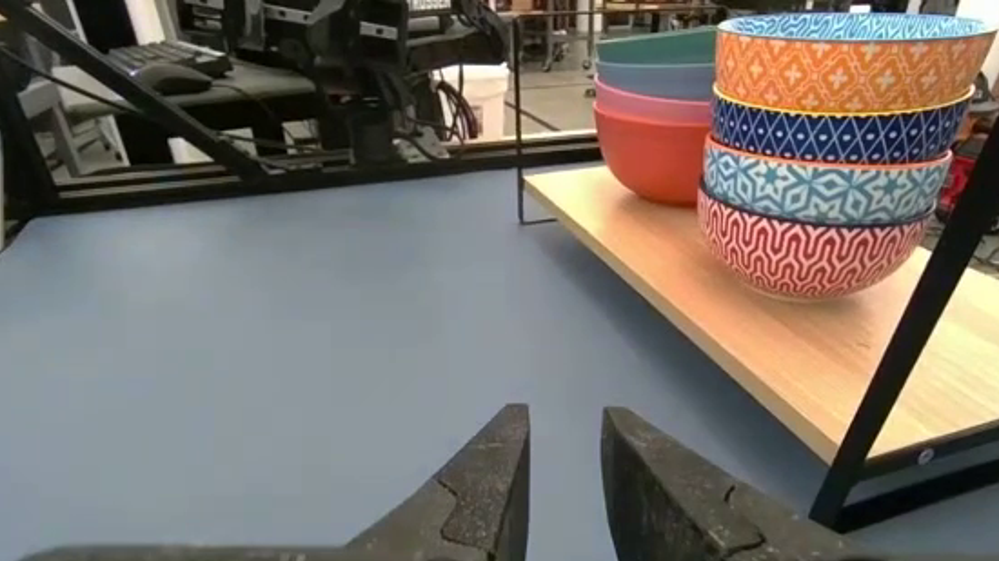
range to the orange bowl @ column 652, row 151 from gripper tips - 36.7 cm
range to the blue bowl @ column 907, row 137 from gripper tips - 24.5 cm
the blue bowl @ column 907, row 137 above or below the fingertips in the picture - above
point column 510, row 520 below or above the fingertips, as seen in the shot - below
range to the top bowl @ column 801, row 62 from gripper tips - 23.2 cm
